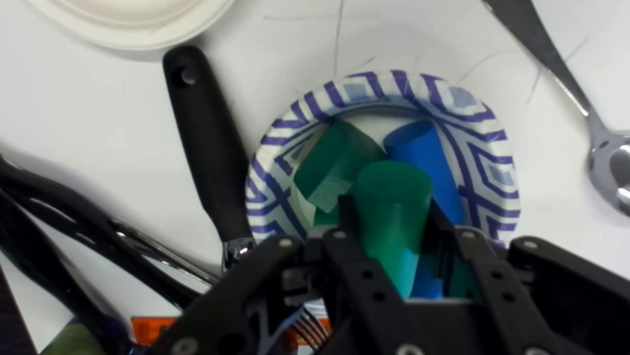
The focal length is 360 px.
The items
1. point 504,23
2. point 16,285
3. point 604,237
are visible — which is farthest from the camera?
point 16,285

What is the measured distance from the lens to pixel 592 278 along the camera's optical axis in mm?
102

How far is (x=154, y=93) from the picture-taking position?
0.22 meters

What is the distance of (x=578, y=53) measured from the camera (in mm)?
198

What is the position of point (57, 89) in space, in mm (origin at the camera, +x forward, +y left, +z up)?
(227, 163, 56)

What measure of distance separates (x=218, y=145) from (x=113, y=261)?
123 millimetres

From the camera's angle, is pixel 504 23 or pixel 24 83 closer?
pixel 504 23

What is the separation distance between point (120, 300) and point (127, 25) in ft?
0.71

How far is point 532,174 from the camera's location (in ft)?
0.74

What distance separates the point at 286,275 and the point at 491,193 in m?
0.13

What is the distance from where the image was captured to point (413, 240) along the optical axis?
153 millimetres

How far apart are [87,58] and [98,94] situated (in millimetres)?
22

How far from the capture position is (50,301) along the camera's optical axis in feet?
0.99

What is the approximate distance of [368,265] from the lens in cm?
10.2

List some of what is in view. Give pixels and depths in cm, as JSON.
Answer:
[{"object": "spoon", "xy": [556, 64], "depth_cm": 20.0}, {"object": "green cylinder block", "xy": [394, 187], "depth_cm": 15.1}]

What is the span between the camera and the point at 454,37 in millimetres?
198

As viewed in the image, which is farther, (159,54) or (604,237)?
(604,237)

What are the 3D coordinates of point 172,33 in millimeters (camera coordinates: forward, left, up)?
(193, 77, 78)
